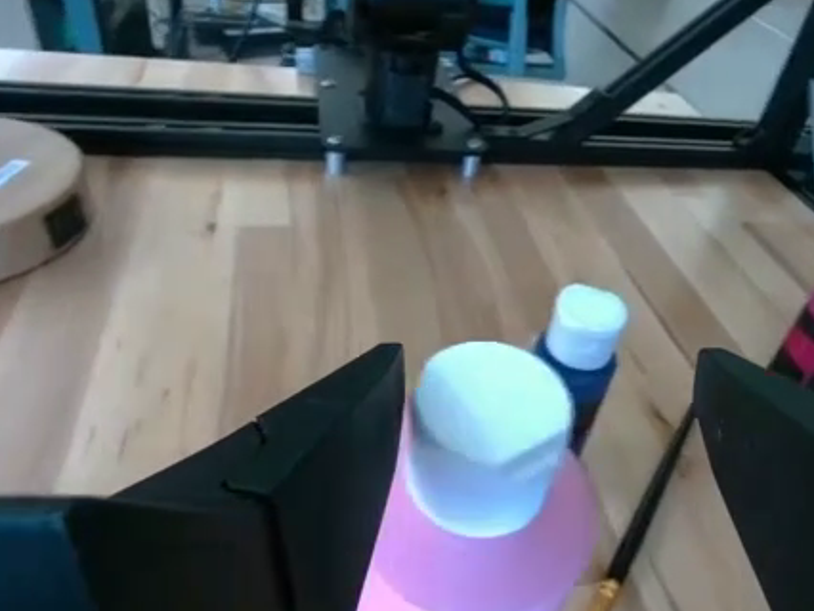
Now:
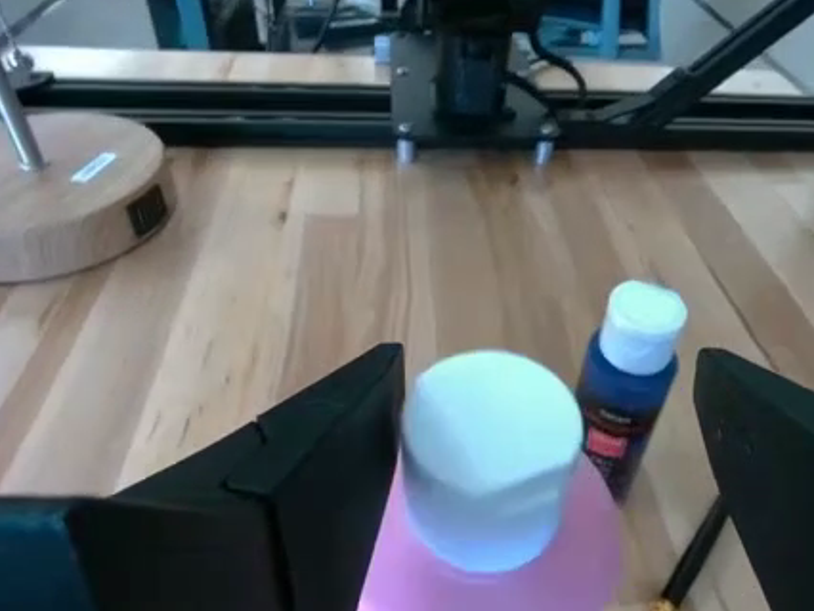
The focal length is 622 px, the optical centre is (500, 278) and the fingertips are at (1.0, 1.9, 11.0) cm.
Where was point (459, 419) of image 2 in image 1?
[470, 399]
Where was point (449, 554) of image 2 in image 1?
[453, 523]
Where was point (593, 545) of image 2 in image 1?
[574, 514]
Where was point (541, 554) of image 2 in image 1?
[534, 520]
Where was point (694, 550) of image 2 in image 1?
[632, 533]
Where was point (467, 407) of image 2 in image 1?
[474, 389]
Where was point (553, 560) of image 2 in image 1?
[542, 525]
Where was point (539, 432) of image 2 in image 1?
[537, 409]
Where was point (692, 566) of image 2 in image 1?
[631, 547]
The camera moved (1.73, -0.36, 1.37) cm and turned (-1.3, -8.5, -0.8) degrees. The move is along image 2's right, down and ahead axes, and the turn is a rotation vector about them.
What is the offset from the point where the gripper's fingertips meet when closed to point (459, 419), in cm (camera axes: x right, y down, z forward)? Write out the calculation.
Match in image 1: (470, 399)
Lens distortion: small
With the camera's turn undone = (470, 399) rotated by (1.3, 8.5, 0.8) degrees = (561, 385)
Shift in x = 561 - 459 = 102 px
Pixels from centre = 561 - 500 = 61 px
Depth = (focal length * move right - pixels from centre * move ahead) / shift = (622 * 1.73 - 61 * 1.37) / 102 = (1076.06 - 83.57) / 102 = 992.49 / 102 = 9.7 cm
Right of the camera = (x - centre x) * depth / focal length = (459 - 500) * 9.7 / 622 = -0.6 cm
Down from the camera = (y - centre y) * depth / focal length = (419 - 278) * 9.7 / 622 = 2.2 cm
From the fingertips = (right, down, depth) - fingertips = (-0.6, 2.2, 9.7) - (1.0, 1.9, 11.0) = (-1.6, 0.3, -1.3) cm
Is that point where the fingertips would close? yes
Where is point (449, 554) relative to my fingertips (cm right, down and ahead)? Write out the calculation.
Match in image 1: (453, 523)
Lens distortion: small
With the camera's turn undone = (453, 523) rotated by (1.3, 8.5, 0.8) degrees = (542, 507)
Shift in x = 542 - 449 = 93 px
Pixels from centre = 542 - 500 = 42 px
Depth = (focal length * move right - pixels from centre * move ahead) / shift = (622 * 1.73 - 42 * 1.37) / 93 = (1076.06 - 57.54) / 93 = 1018.52 / 93 = 11.0 cm
Right of the camera = (x - centre x) * depth / focal length = (449 - 500) * 11.0 / 622 = -0.9 cm
Down from the camera = (y - centre y) * depth / focal length = (554 - 278) * 11.0 / 622 = 4.9 cm
From the fingertips = (right, down, depth) - fingertips = (-0.9, 4.9, 11.0) - (1.0, 1.9, 11.0) = (-1.9, 3.0, 0.0) cm
Is that point where the fingertips would close? no
